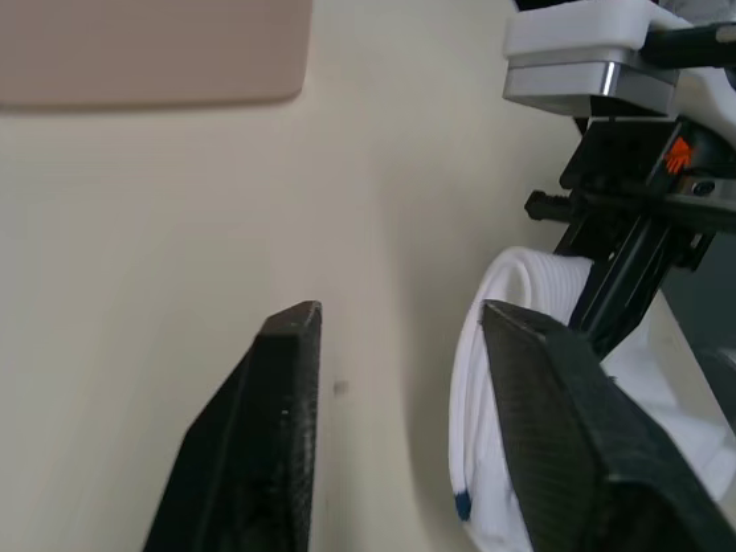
Point (730, 48) appears at a camera distance of 12 cm.
Out of point (686, 138) and point (368, 290), the one further from the camera is point (368, 290).
Between the white socks at (478, 429) and point (408, 369), the lens is nearest to the white socks at (478, 429).
The difference in camera distance, point (381, 372) minus point (595, 41), is 9 cm.
Point (715, 12) appears at a camera distance of 18 cm.
